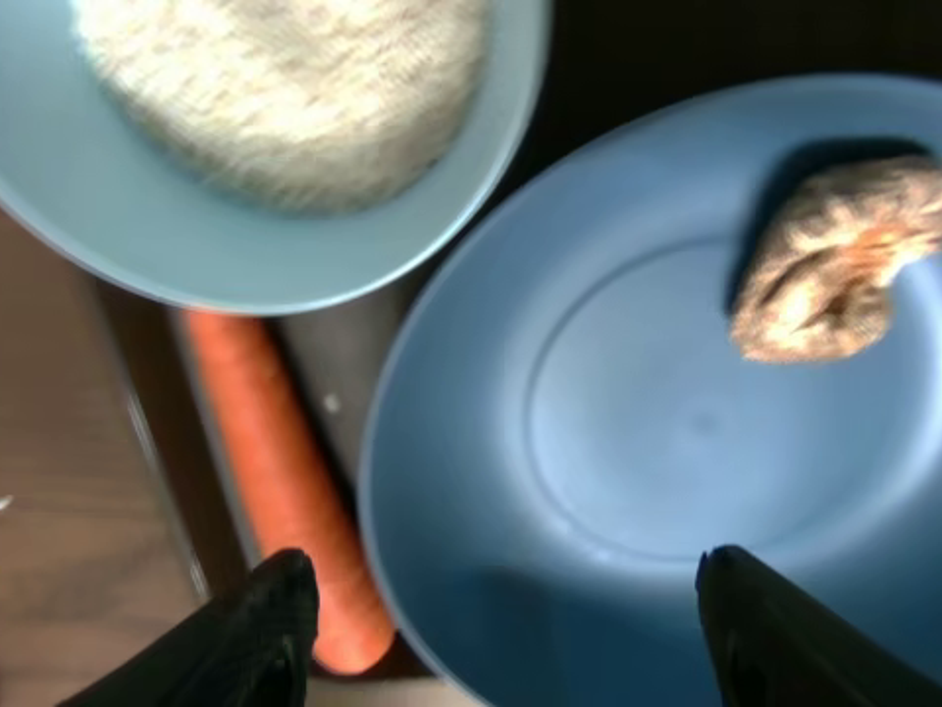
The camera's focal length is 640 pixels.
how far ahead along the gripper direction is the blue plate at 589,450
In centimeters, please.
10.1cm ahead.
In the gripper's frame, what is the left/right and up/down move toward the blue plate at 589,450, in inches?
It's 1.0in to the right and 1.8in down.
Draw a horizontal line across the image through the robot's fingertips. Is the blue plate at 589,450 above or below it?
The blue plate at 589,450 appears above the robot's fingertips in the image.
